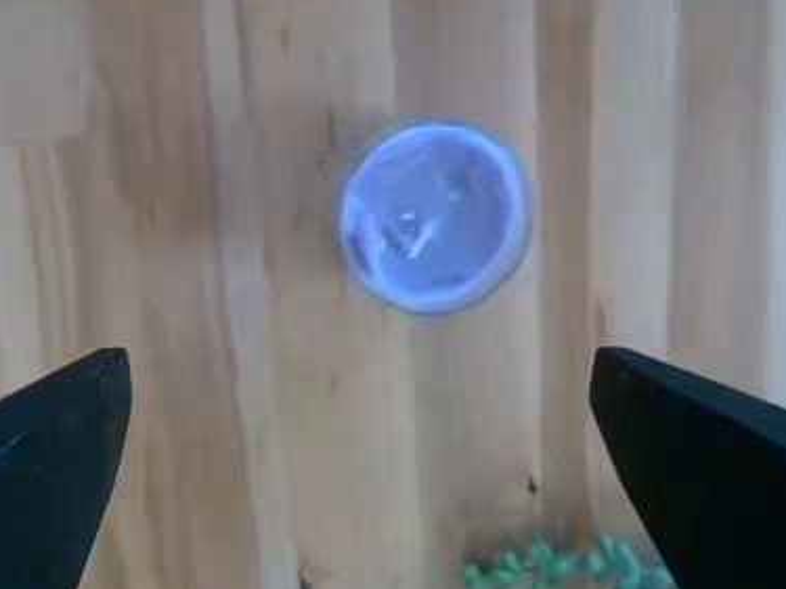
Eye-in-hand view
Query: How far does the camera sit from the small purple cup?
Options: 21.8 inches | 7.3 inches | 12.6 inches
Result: 7.3 inches
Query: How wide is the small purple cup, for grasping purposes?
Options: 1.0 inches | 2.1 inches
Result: 2.1 inches
